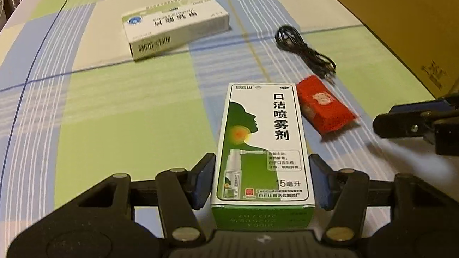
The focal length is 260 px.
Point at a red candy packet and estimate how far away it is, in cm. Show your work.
Pixel: (328, 115)
Edges: (297, 83), (341, 128)
Size in pixels = sqrt((341 - 297)^2 + (128 - 83)^2) = 63 px
Real size: about 5.6 cm
Distance = focal length * real size / size in pixels = 260 * 5.6 / 63 = 23.1 cm
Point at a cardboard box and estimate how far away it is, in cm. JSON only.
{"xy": [445, 23], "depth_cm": 23.3}
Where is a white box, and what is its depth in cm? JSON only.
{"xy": [161, 27], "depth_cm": 27.0}
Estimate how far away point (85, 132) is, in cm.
19.8
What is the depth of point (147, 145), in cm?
20.1
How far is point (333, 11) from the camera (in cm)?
38.7
